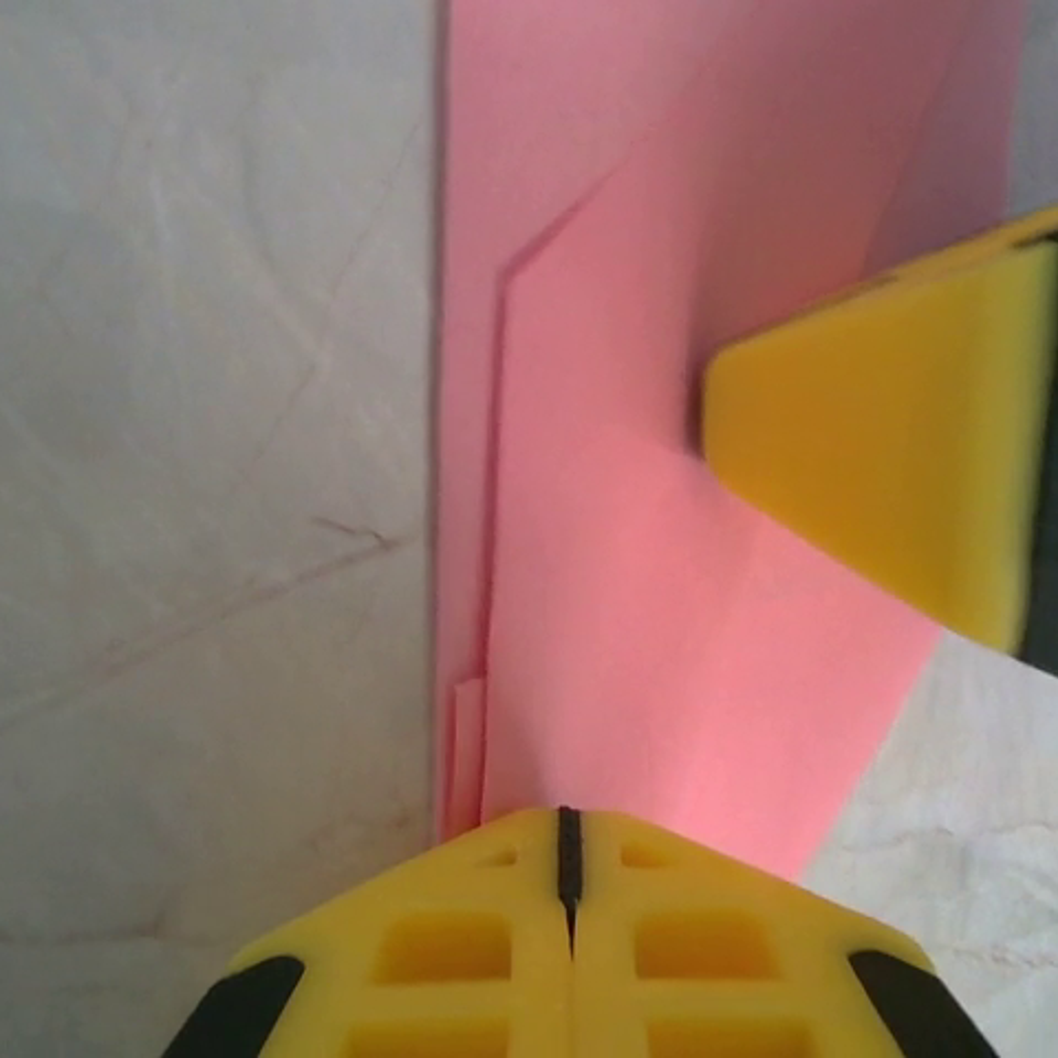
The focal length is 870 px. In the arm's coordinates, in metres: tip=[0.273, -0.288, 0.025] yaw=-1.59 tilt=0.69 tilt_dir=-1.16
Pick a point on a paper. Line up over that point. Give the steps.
Paper: pixel (686, 616)
Spot straight below the gripper: (532, 830)
Gap right in the image ≈ 0.023 m
Gap up in the image ≈ 0.021 m
Image right, in the arm's axes = (cos(yaw), sin(yaw)) = (cos(-1.59), sin(-1.59)) = (-0.019, -1.000)
Image up, in the arm's axes = (-sin(yaw), cos(yaw)) = (1.000, -0.019)
Move = gap right * image right + gap up * image up = 0.023 * (-0.019, -1.000) + 0.021 * (1.000, -0.019) = (0.021, -0.023) m
New position = tip + move = (0.273, -0.288) + (0.021, -0.023) = (0.294, -0.311) m
Length of the move = sqrt(0.021^2 + (-0.023)^2) = 0.031 m
Lined up to begin with (within 0.02 m)? 0.031 >= 0.02, so no
